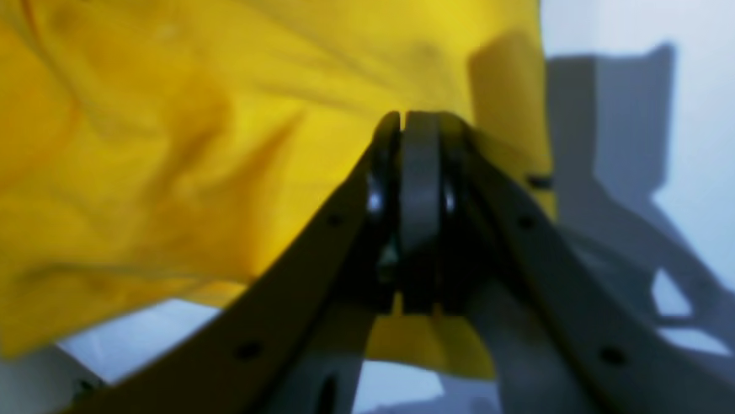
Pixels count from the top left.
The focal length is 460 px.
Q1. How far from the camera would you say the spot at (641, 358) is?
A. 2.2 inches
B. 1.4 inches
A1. A

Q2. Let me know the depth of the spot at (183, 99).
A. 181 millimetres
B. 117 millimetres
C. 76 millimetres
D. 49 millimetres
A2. A

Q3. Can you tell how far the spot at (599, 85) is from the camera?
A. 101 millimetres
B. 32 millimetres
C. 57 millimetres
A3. A

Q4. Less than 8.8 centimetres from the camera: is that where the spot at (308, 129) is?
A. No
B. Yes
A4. A

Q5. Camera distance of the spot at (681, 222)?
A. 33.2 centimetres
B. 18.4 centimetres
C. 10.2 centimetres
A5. C

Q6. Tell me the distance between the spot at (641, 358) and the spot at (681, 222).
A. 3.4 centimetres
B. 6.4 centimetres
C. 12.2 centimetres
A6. B

